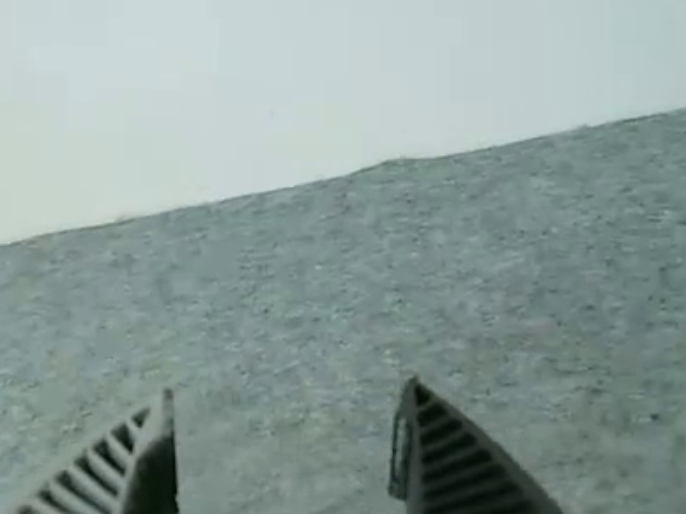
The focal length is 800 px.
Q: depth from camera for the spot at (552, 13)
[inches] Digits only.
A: 18
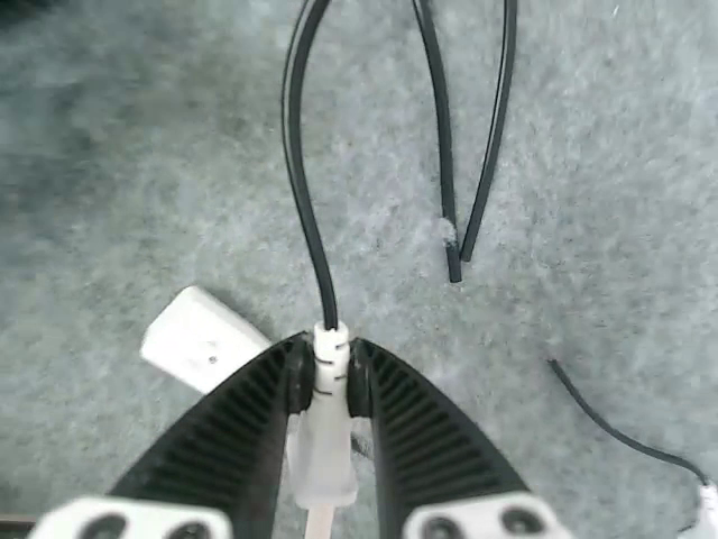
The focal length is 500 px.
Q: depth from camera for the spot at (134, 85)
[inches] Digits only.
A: 7
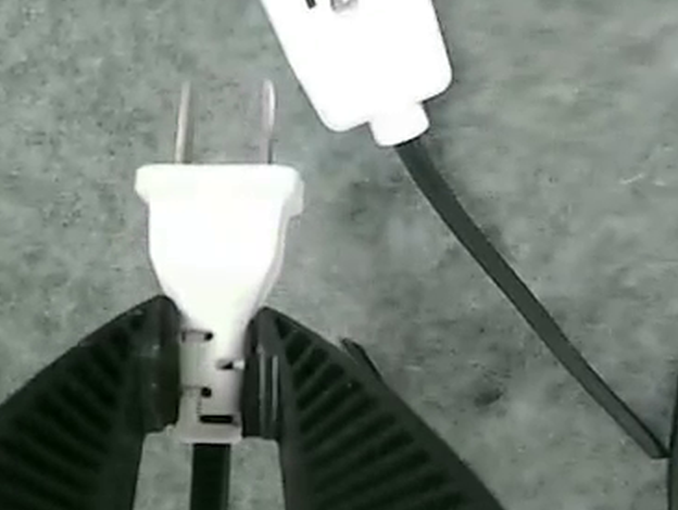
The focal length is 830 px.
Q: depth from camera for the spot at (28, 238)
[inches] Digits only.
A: 8
